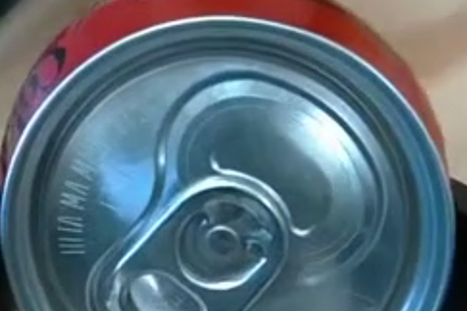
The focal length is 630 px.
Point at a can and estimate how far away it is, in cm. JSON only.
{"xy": [229, 202], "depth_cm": 7.8}
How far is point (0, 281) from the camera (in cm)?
9.1
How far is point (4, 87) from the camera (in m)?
0.201
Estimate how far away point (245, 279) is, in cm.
8.0
